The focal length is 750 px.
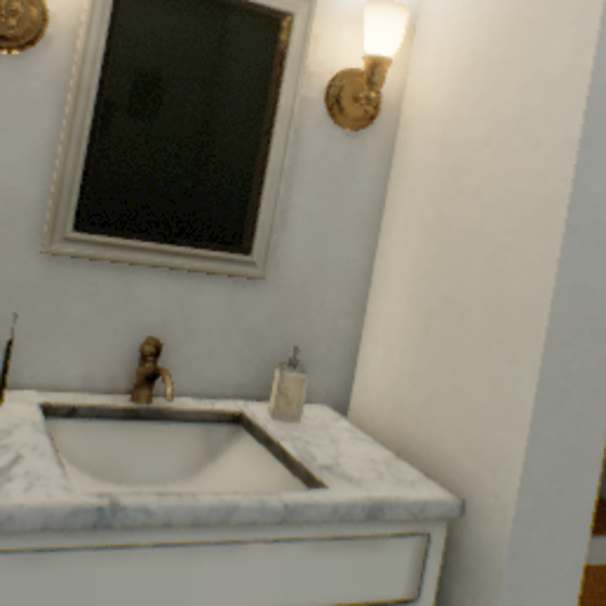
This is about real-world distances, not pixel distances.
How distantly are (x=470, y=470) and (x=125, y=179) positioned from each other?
889mm

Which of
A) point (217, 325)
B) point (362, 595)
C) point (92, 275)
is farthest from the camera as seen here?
point (217, 325)

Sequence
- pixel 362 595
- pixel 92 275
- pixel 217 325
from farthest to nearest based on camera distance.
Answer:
pixel 217 325 > pixel 92 275 > pixel 362 595

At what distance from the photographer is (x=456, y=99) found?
1615 mm

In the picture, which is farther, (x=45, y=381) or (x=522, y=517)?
(x=45, y=381)

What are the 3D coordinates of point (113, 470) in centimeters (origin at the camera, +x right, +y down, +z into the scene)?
(-37, 31, 152)

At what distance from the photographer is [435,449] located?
1.61m

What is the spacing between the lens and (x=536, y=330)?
139 cm

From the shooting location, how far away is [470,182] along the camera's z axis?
1561mm

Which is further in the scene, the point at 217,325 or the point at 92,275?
the point at 217,325

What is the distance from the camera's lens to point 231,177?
1630mm

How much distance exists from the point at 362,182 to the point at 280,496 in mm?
811

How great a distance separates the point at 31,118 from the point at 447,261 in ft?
2.96

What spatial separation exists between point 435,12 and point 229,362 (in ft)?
3.09

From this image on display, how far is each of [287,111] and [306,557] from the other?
902mm

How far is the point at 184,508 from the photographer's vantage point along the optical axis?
117 cm

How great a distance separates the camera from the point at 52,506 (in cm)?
108

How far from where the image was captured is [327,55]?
1.67 meters

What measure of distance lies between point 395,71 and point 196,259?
0.67 m

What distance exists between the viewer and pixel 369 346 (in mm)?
1842

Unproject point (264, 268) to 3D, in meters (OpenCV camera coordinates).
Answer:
(-0.09, -0.09, 1.70)

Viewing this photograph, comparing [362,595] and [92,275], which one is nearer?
[362,595]

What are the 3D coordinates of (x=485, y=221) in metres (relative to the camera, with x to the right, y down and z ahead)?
(0.36, -0.17, 1.52)
